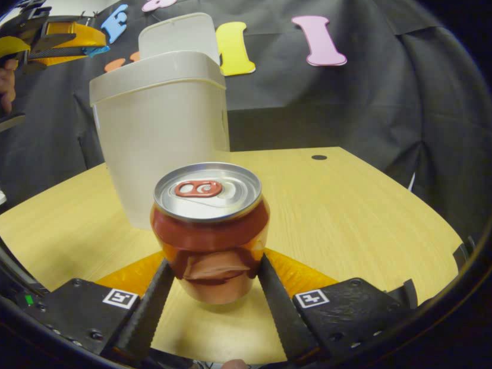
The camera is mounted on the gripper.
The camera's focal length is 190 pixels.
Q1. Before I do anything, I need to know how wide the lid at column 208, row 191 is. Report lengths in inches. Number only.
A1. 2.0

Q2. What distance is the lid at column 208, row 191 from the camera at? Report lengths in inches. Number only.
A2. 3.5

